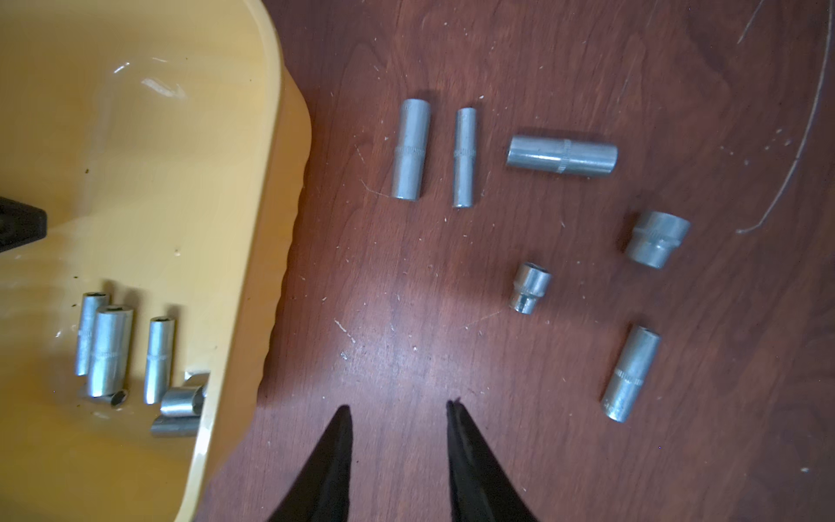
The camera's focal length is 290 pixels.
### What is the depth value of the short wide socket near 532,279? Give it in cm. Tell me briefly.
From the lens, the short wide socket near 532,279 is about 14.4 cm away.

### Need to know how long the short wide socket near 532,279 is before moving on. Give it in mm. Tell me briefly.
End to end, the short wide socket near 532,279 spans about 24 mm.

